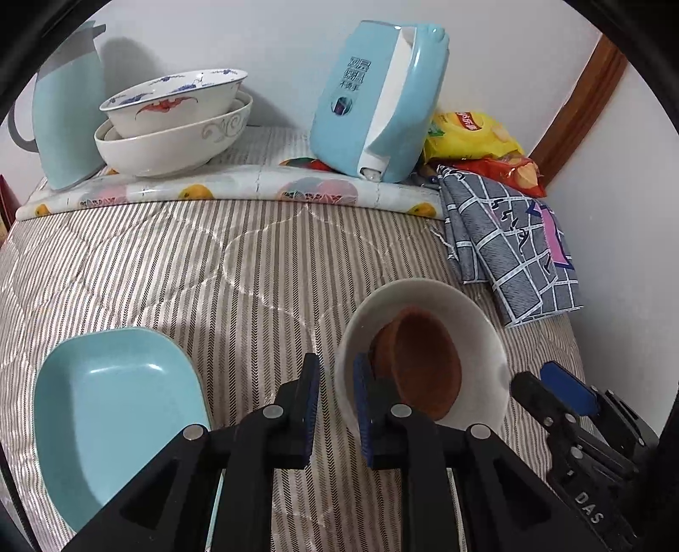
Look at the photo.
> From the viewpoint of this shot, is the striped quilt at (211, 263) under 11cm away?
No
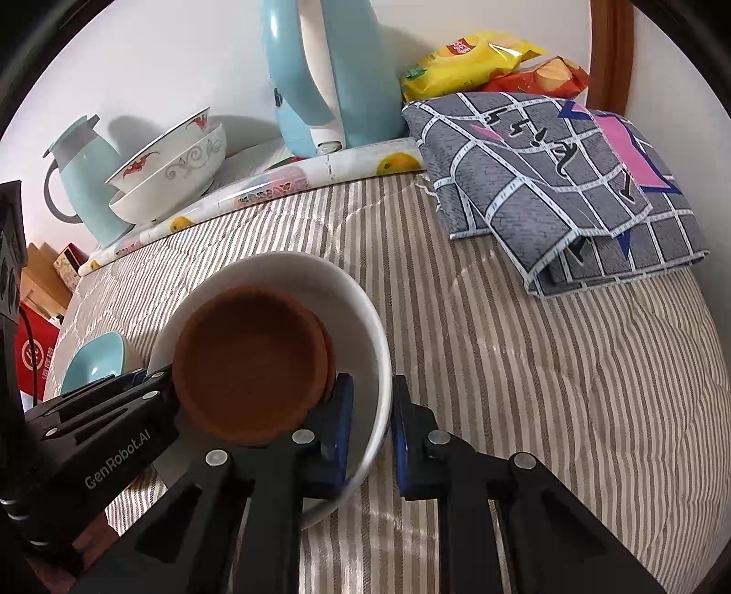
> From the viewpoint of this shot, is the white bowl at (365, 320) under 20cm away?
Yes
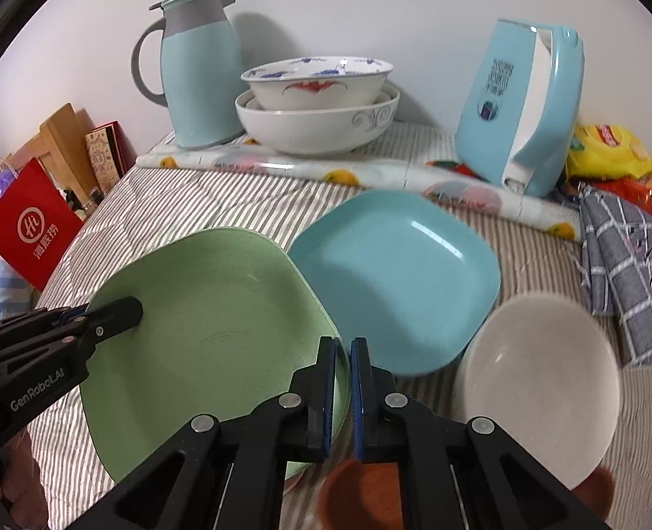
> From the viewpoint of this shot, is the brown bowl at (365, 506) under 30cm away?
Yes
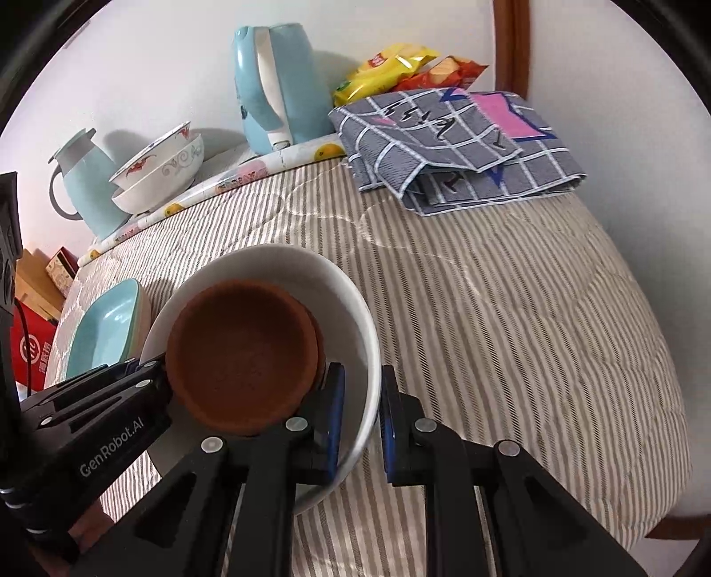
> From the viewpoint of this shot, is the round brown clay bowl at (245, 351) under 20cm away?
Yes
